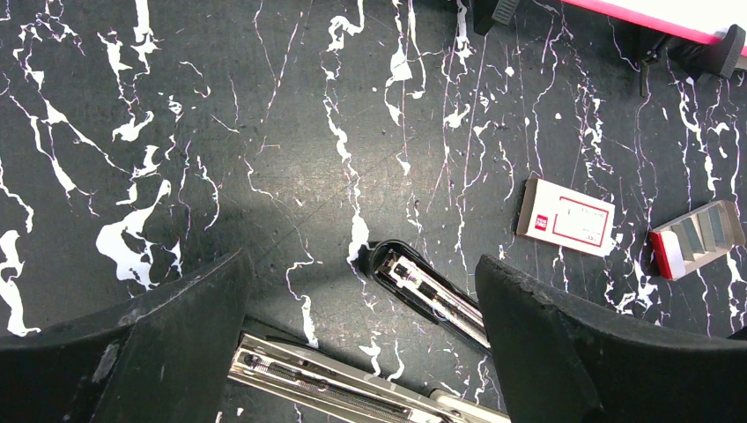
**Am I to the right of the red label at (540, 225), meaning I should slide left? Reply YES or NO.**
NO

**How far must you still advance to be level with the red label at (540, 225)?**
Close to 75 mm.

